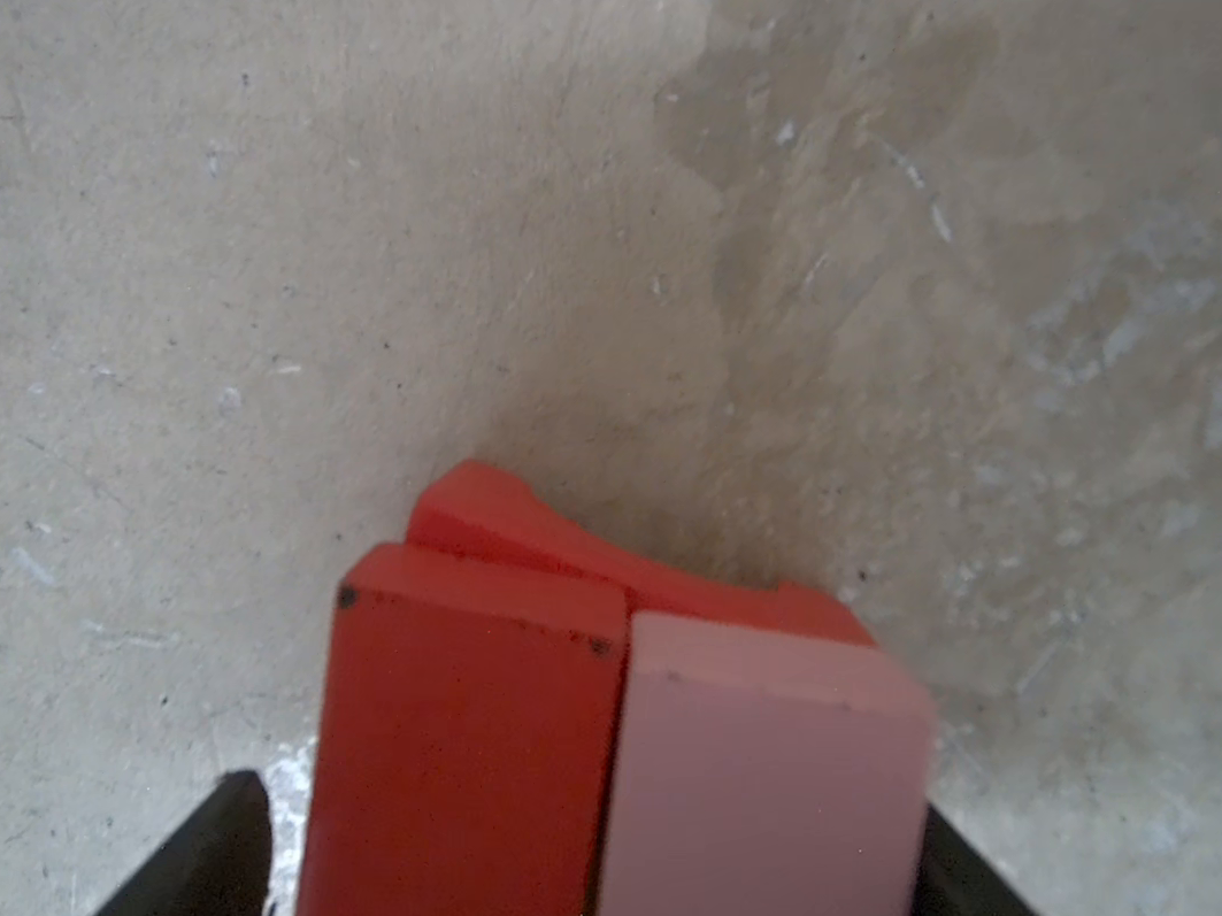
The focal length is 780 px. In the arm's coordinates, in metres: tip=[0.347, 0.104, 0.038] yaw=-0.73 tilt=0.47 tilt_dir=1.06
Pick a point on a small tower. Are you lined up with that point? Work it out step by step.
Small tower: at (481, 897)
Going straight down, the gripper lands at: (547, 820)
Offset right in the picture ≈ -0.003 m
Offset up in the picture ≈ 0.002 m
Picture right, in the arm's axes = (cos(yaw), sin(yaw)) = (cos(-0.73), sin(-0.73)) = (0.745, -0.667)
Picture up, in the arm's axes = (-sin(yaw), cos(yaw)) = (0.667, 0.745)
Move = offset right × picture right + offset up × picture up = -0.003 × (0.745, -0.667) + 0.002 × (0.667, 0.745) = (-0.001, 0.003) m
New position = tip + move = (0.347, 0.104) + (-0.001, 0.003) = (0.346, 0.107) m
Distance to move = √((-0.001)² + 0.003²) = 0.003 m
Lined up (within 0.02 m)? 0.003 < 0.02, so yes
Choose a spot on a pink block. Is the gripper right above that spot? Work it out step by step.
Pink block: at (755, 834)
Going straight down, the gripper lands at: (547, 820)
Offset right in the picture ≈ 0.022 m
Offset up in the picture ≈ 0.009 m
Picture right, in the arm's axes = (cos(yaw), sin(yaw)) = (cos(-0.73), sin(-0.73)) = (0.745, -0.667)
Picture up, in the arm's axes = (-sin(yaw), cos(yaw)) = (0.667, 0.745)
Move = offset right × picture right + offset up × picture up = 0.022 × (0.745, -0.667) + 0.009 × (0.667, 0.745) = (0.022, -0.008) m
New position = tip + move = (0.347, 0.104) + (0.022, -0.008) = (0.369, 0.096) m
Distance to move = √(0.022² + (-0.008)²) = 0.023 m
Lined up (within 0.02 m)? 0.023 ≥ 0.02, so no
